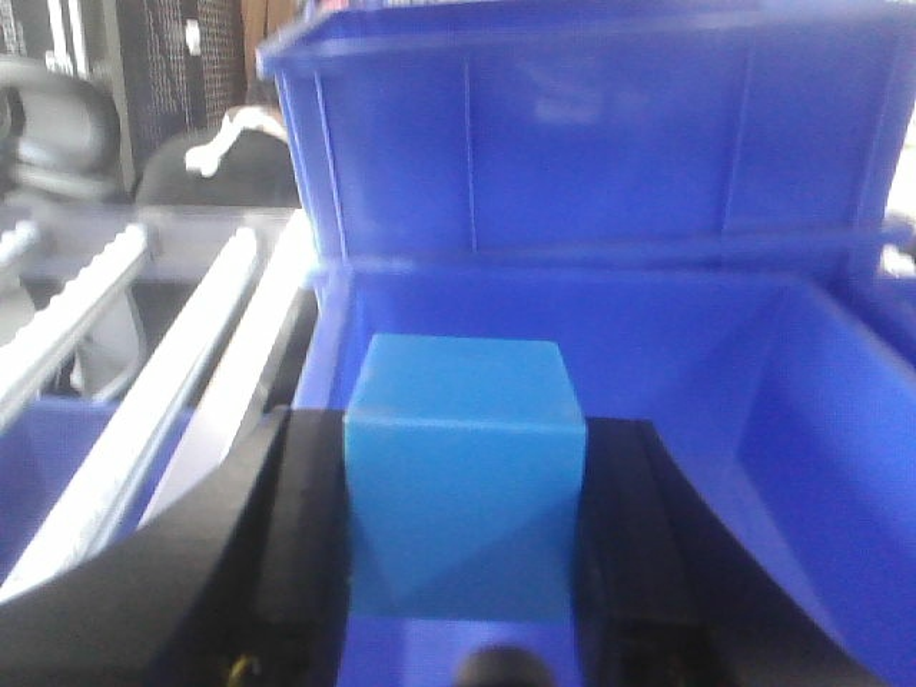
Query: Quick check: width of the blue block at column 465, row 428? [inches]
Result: 1.4
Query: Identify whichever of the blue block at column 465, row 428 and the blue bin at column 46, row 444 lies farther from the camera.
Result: blue bin
